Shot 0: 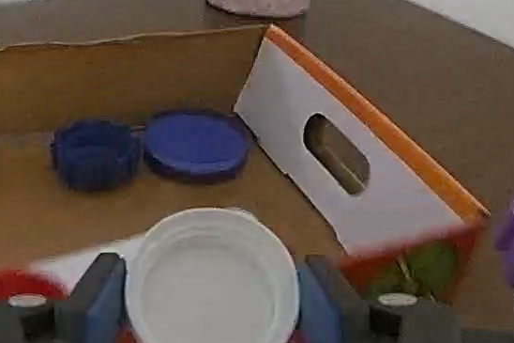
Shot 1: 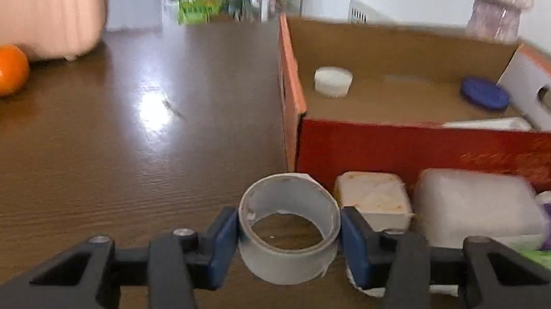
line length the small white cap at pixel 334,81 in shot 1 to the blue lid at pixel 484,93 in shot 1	19.6 cm
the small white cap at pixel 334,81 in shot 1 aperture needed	4.1 cm
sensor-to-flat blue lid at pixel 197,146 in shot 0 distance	43.7 cm
